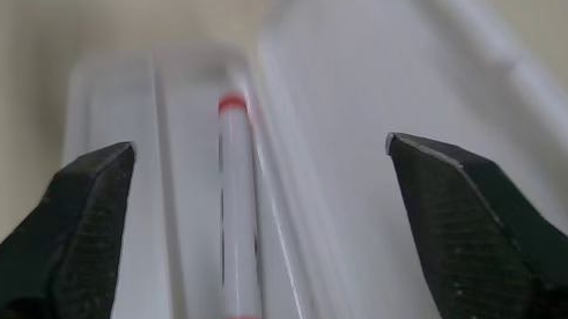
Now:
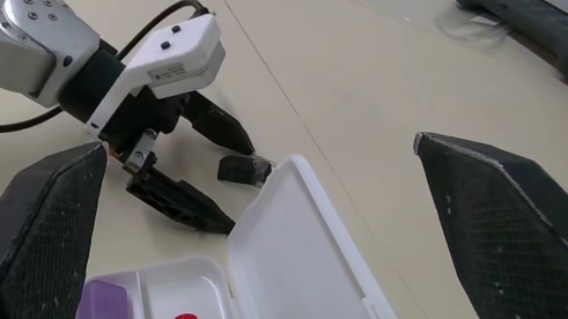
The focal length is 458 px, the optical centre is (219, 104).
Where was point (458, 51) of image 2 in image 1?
out of view
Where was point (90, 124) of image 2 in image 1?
out of view
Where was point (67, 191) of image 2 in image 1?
on the gripper
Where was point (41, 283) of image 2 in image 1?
on the gripper
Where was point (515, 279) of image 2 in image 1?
on the gripper
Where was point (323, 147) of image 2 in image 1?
out of view
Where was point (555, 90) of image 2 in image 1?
out of view
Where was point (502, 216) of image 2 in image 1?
on the gripper
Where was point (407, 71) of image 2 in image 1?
out of view
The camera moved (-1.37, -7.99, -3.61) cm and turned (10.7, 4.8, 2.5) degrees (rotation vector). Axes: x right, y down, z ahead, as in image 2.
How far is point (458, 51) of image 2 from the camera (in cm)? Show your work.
In image 1: out of view, so can't triangulate
Depth by eye: about 53.5 cm
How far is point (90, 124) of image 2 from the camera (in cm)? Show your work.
In image 1: out of view, so can't triangulate
Depth by eye: about 28.0 cm
